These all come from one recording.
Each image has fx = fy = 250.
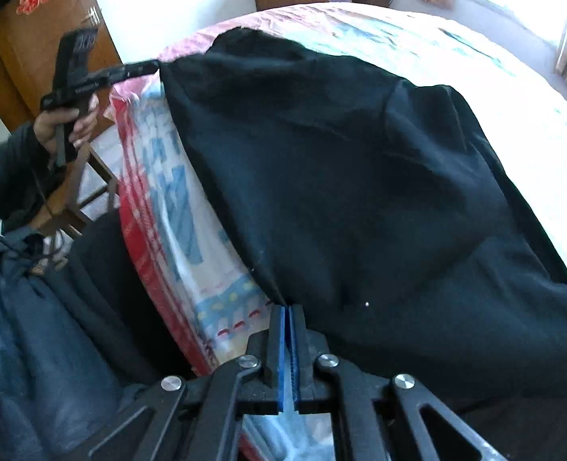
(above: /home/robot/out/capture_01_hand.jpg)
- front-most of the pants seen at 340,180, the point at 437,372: the point at 437,372
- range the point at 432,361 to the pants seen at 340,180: 12.5cm
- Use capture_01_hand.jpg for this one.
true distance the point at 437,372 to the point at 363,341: 5.0cm
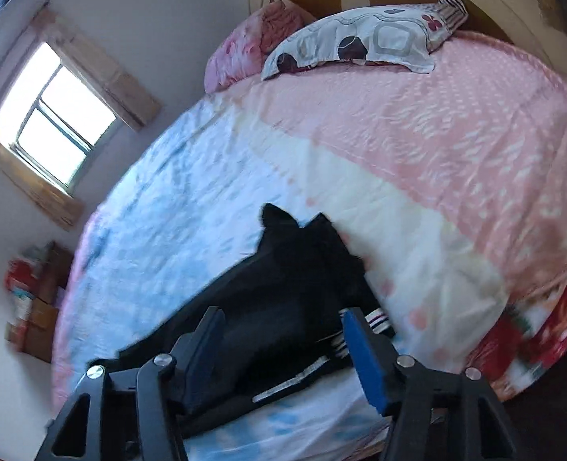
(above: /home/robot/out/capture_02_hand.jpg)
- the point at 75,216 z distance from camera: 196.2cm
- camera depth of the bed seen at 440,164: 18.4cm
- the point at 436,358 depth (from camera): 11.4cm
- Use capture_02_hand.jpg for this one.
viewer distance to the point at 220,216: 40.4cm
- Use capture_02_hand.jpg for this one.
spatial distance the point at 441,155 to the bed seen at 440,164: 1.3cm
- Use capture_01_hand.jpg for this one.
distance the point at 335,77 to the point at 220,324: 22.0cm
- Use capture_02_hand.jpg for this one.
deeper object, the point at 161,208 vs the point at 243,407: the point at 161,208
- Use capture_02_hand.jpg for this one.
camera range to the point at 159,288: 40.8cm
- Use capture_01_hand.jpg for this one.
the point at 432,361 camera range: 10.4cm
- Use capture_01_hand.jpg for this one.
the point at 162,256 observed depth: 17.2cm
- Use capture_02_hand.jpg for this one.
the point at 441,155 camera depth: 18.9cm
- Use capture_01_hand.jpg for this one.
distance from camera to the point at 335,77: 18.7cm
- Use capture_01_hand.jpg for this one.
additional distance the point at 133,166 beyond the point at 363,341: 9.7cm
